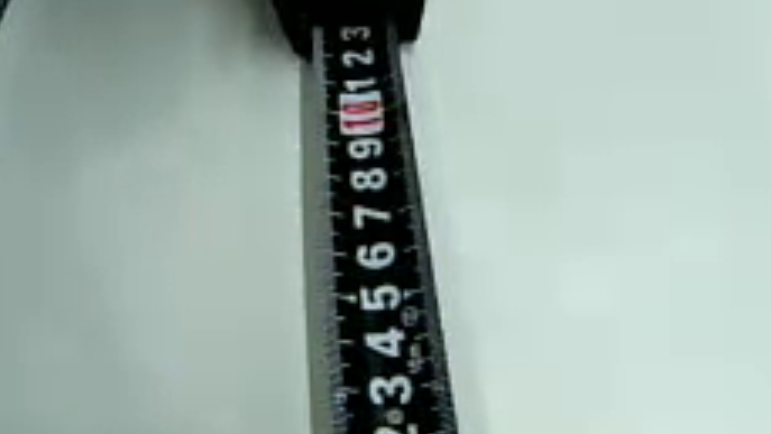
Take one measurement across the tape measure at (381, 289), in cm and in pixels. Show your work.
Physical size ≈ 2.5 cm
Edge pixels: (315, 299), (432, 283)
Size in pixels = √((432 − 315)² + (299 − 283)²) = 118 px
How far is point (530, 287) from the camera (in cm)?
15.8
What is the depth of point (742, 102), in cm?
18.8
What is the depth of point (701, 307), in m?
0.152
